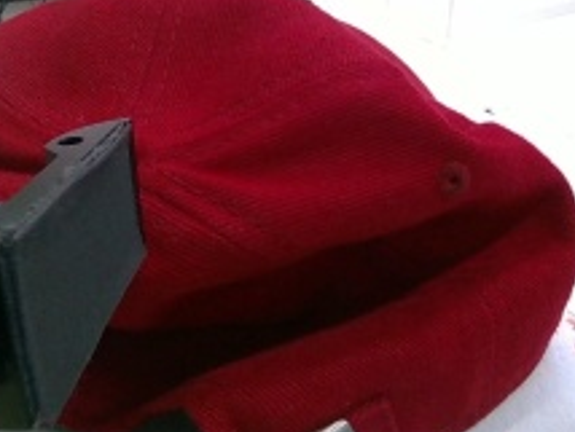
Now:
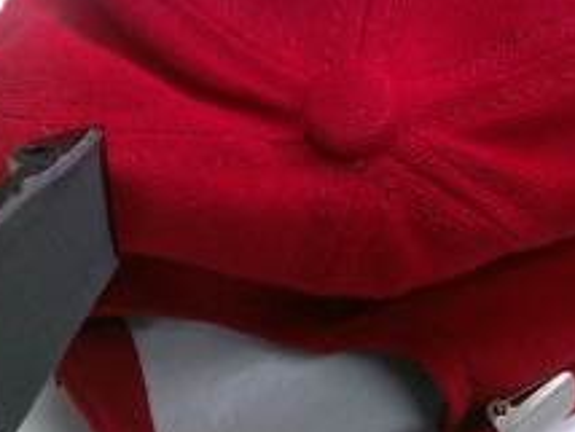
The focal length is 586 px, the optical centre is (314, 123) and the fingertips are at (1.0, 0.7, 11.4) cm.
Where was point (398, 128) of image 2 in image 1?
[142, 165]
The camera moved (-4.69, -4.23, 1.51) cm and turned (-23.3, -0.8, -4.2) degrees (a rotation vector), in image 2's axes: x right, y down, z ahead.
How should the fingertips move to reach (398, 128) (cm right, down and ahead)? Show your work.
Same point in image 1: (142, 165)
Lens distortion: small
Without the rotation = (142, 165) rotated by (23.3, 0.8, 4.2) degrees = (147, -94)
Shift in x = 147 - 398 = -251 px
Pixels from centre = 147 - 314 = -167 px
Depth = (focal length × move right - pixels from centre × move ahead) / shift = (586 × (-4.69) - (-167) × 1.51) / (-251) = (-2748.34 - (-252.17)) / (-251) = -2496.17 / (-251) = 9.9 cm
Right of the camera = (x - centre x) × depth / focal length = (398 - 314) × 9.9 / 586 = 1.4 cm
Down from the camera = (y - centre y) × depth / focal length = (128 - 123) × 9.9 / 586 = 0.1 cm
From the fingertips = (right, down, depth) - fingertips = (1.4, 0.1, 9.9) - (1.0, 0.7, 11.4) = (0.4, -0.6, -1.5) cm
If I closed now, would that point be between the fingertips? maybe
